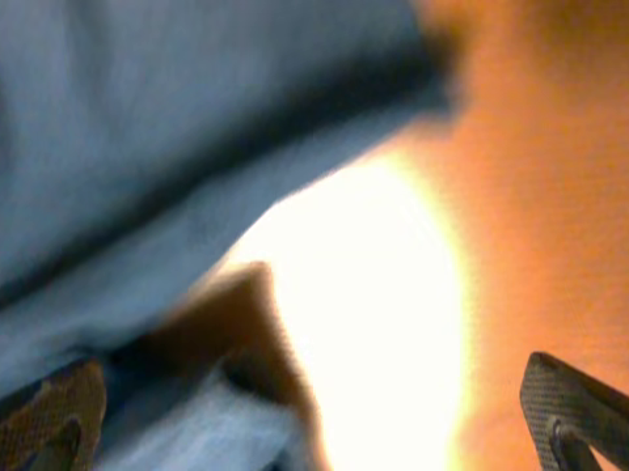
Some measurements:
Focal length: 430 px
Q1. What's the straight distance from the surface at (358, 317) over to the surface at (467, 251)?
A1. 5.8 cm.

Q2. What's the straight distance from the surface at (290, 297) over to the surface at (325, 419)?
A2. 8.3 cm.

Q3. What's the straight distance from the surface at (519, 41) over to the surface at (343, 106)?
A3. 6.3 cm.

Q4. How far from the camera would you say the surface at (467, 251) is?
A4. 18.0 cm.

Q5. the depth at the surface at (467, 376)?
A5. 21.0 cm.

